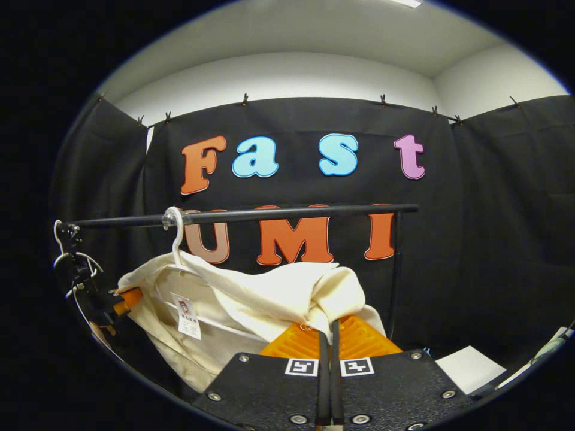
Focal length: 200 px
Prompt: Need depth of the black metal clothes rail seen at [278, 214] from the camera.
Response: 298 mm.

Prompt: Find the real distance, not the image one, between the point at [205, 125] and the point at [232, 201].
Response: 562 mm.

